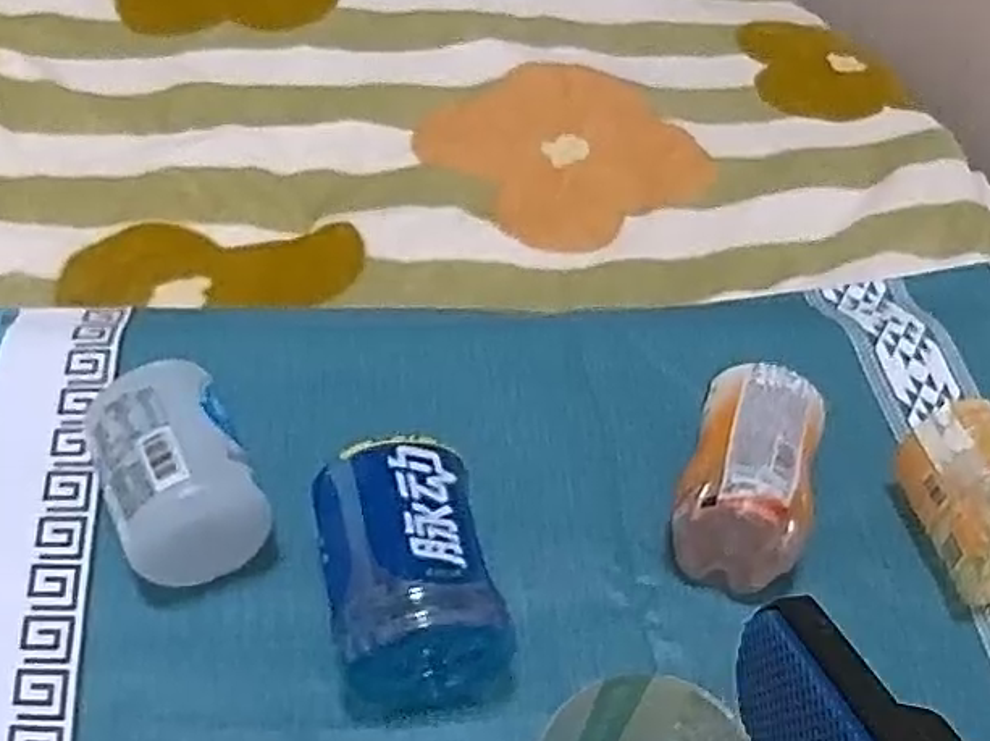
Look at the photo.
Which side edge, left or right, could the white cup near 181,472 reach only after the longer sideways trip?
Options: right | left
right

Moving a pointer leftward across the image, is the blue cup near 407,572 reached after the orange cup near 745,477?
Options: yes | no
yes

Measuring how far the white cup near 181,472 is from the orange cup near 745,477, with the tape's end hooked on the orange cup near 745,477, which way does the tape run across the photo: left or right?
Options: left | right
left

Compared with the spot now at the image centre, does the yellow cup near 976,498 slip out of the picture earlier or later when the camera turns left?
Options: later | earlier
earlier

